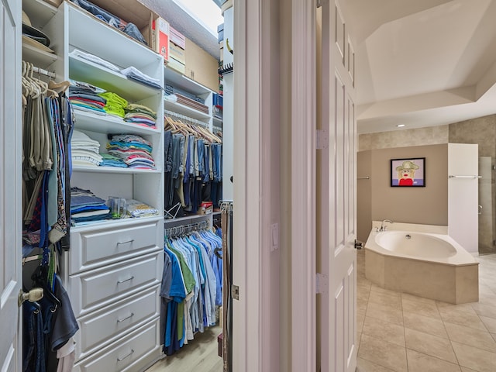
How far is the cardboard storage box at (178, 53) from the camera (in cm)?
200.9
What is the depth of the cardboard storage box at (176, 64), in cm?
200.5
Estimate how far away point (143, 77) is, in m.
1.680
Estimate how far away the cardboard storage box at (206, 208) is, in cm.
226.0
